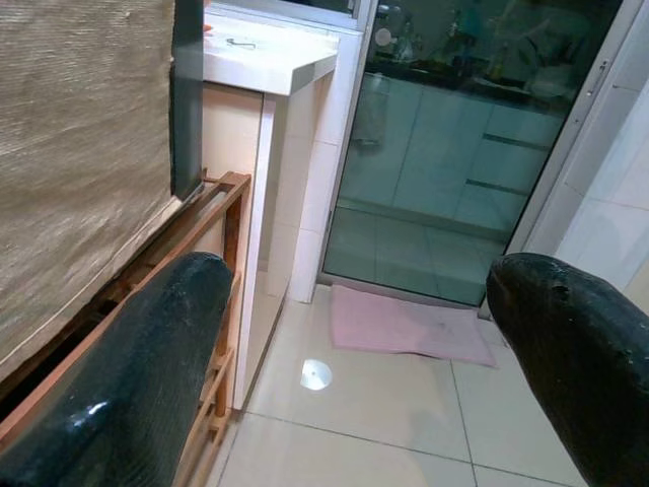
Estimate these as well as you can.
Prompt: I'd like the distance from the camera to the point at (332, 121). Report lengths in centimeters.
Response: 105.8 centimeters

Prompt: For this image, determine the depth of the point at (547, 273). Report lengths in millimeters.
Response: 81 millimeters

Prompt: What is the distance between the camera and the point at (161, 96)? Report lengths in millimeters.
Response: 351 millimeters

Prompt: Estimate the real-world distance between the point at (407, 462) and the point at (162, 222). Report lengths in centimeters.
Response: 81.7 centimeters

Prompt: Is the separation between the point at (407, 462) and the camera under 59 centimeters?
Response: No

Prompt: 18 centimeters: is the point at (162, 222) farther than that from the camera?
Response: Yes

